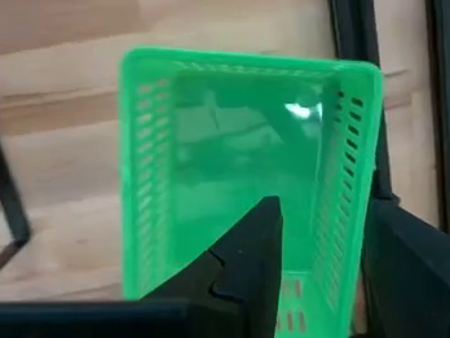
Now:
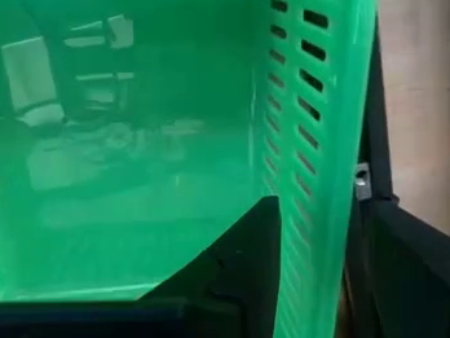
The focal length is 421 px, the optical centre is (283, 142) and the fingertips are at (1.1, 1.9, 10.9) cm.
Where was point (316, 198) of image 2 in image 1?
[350, 217]
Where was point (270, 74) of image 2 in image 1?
[329, 153]
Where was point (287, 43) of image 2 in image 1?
[339, 138]
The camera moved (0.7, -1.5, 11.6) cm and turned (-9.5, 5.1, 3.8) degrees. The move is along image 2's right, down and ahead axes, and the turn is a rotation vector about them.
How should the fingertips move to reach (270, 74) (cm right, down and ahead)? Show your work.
Match in image 1: (329, 153)
Lens distortion: small, but there's too little parallax to triangulate reliably
Depth by eye ≈ 13.3 cm
Right of the camera = (x - centre x) · depth / focal length = (270 - 283) · 13.3 / 421 = -0.4 cm
Down from the camera = (y - centre y) · depth / focal length = (74 - 142) · 13.3 / 421 = -2.1 cm
Offset = (right, down, depth) - fingertips = (-0.4, -2.1, 13.3) - (1.1, 1.9, 10.9) = (-1.5, -4.0, 2.4) cm
Would the fingertips close on that exact spot? no
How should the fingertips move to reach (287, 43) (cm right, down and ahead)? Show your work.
Match in image 1: (339, 138)
Lens distortion: small, but there's too little parallax to triangulate reliably
Depth by eye ≈ 11.7 cm
Right of the camera = (x - centre x) · depth / focal length = (287 - 283) · 11.7 / 421 = 0.1 cm
Down from the camera = (y - centre y) · depth / focal length = (43 - 142) · 11.7 / 421 = -2.8 cm
Offset = (right, down, depth) - fingertips = (0.1, -2.8, 11.7) - (1.1, 1.9, 10.9) = (-1.0, -4.7, 0.8) cm
Would the fingertips close on that exact spot? no
